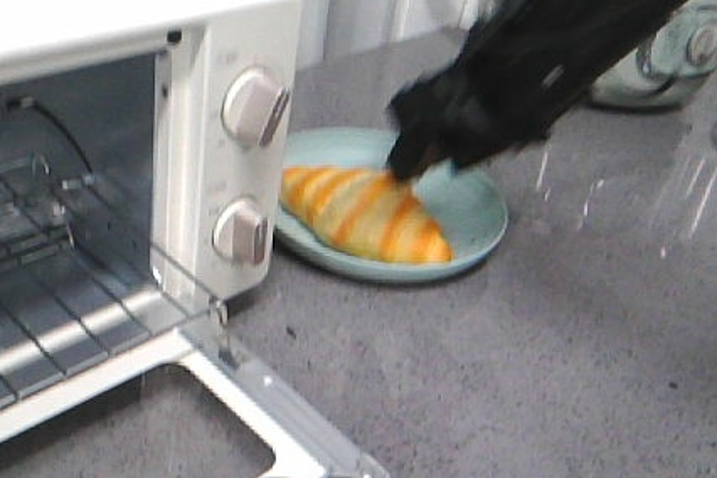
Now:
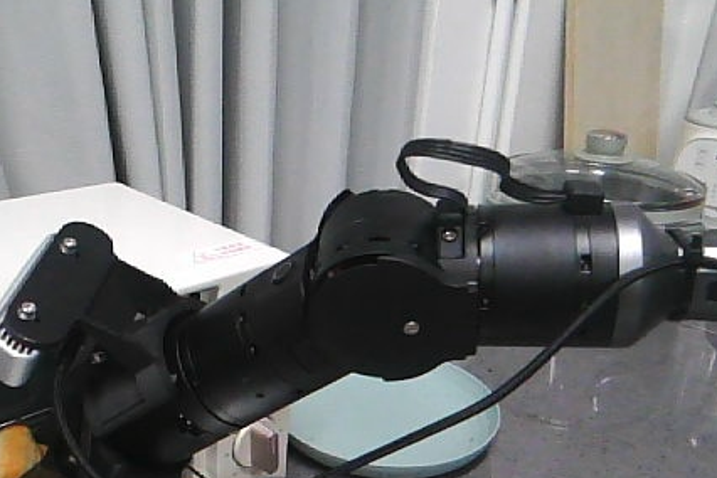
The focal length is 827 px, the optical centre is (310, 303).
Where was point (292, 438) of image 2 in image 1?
[278, 229]
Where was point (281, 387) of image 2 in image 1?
moved
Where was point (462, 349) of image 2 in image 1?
moved
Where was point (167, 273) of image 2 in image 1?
[139, 4]
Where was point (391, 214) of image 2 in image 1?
moved
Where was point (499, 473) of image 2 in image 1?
[496, 278]
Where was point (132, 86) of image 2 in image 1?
out of view
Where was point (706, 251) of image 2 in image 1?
moved
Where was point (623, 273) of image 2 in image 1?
moved
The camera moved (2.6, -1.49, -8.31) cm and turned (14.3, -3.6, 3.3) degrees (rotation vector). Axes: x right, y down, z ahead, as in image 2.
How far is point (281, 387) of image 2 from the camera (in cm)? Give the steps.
Match in image 1: it moved, so can't triangulate
Depth by eye: about 33.1 cm
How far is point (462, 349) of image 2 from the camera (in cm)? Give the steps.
Match in image 1: it moved, so can't triangulate
Depth by eye: about 29.8 cm
